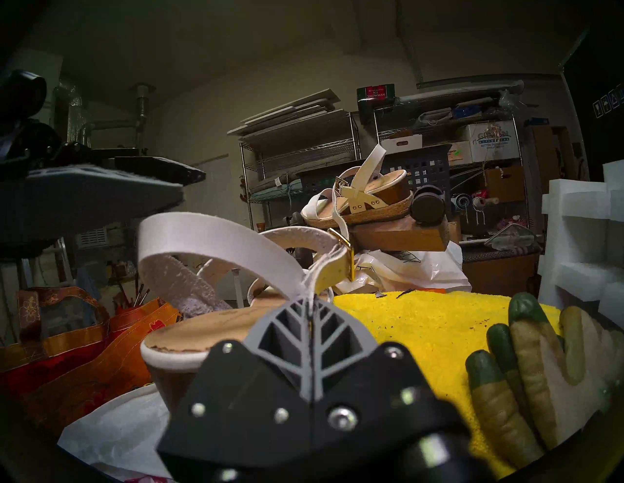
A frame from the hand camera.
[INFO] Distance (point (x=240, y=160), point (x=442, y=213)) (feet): 10.1
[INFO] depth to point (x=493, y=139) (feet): 5.6
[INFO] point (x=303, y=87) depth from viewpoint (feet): 8.5
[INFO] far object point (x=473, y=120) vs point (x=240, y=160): point (x=240, y=160)
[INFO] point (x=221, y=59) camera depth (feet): 8.9
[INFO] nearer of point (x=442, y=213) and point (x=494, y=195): point (x=442, y=213)
